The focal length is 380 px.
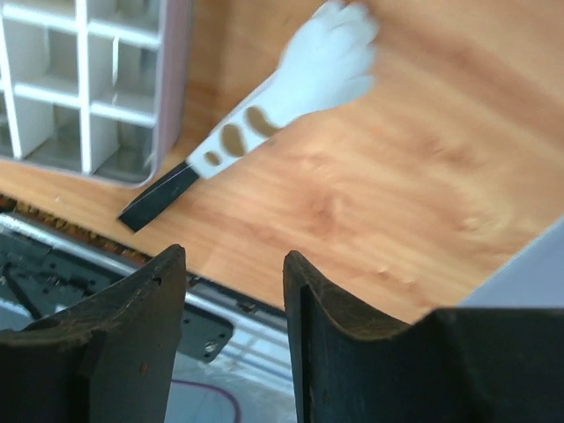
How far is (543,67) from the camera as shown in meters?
0.249

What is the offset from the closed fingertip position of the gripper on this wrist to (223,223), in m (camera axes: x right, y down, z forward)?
(-0.031, -0.007, 0.173)

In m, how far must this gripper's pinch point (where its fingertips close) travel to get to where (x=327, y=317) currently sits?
0.075

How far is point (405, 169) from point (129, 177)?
19.8cm

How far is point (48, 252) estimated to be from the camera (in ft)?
1.132

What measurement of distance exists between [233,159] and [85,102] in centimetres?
9.3

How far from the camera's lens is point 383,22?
0.235 meters

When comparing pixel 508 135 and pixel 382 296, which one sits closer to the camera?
pixel 508 135

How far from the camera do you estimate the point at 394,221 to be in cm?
31.5

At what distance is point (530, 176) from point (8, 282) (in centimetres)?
46.4

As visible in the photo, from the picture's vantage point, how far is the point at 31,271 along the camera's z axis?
0.354 m

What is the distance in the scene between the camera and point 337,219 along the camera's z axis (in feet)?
1.036

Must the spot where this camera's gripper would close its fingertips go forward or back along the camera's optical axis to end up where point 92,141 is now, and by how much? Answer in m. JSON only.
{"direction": "forward", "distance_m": 0.074}

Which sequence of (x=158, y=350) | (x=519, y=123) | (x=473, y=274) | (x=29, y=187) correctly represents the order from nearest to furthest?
(x=158, y=350) < (x=519, y=123) < (x=29, y=187) < (x=473, y=274)

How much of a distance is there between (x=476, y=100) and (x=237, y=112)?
16.1 centimetres

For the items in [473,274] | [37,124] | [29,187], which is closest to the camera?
[37,124]

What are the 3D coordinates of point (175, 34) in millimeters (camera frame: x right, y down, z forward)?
(-60, -99, 206)

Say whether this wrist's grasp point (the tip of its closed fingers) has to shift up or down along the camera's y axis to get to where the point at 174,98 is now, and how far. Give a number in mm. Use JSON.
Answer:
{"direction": "up", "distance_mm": 90}

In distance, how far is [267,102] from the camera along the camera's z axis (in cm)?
21.0

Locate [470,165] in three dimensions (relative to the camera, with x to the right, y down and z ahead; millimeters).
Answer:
(136, -34, 287)

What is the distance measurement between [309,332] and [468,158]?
251mm

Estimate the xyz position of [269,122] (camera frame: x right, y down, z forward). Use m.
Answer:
(-0.008, -0.050, 0.215)

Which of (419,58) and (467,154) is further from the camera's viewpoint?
(467,154)

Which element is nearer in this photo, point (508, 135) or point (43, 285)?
point (508, 135)

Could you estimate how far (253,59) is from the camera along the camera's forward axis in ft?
0.810

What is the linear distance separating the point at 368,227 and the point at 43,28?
27.6 centimetres

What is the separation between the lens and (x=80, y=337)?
6.0 centimetres
